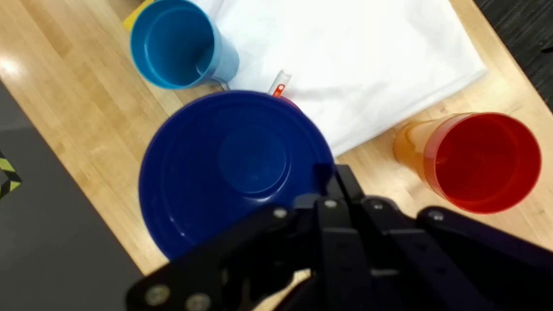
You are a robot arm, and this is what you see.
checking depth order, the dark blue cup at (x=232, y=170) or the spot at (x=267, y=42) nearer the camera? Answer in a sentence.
Comparing the dark blue cup at (x=232, y=170) and the spot at (x=267, y=42), the smaller distance from the camera belongs to the dark blue cup at (x=232, y=170).
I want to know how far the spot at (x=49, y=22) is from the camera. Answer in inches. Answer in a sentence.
From the lens, the spot at (x=49, y=22) is about 19.9 inches away.
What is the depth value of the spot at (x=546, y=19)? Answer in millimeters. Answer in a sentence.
Relative to the camera, the spot at (x=546, y=19) sits at a depth of 1392 millimeters.
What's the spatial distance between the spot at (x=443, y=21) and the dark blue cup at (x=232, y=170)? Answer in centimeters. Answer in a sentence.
The distance of the spot at (x=443, y=21) from the dark blue cup at (x=232, y=170) is about 39.1 centimeters.
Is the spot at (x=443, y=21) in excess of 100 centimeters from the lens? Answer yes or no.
no
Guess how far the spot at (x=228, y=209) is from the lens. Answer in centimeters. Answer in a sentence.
From the lens, the spot at (x=228, y=209) is about 20.8 centimeters away.
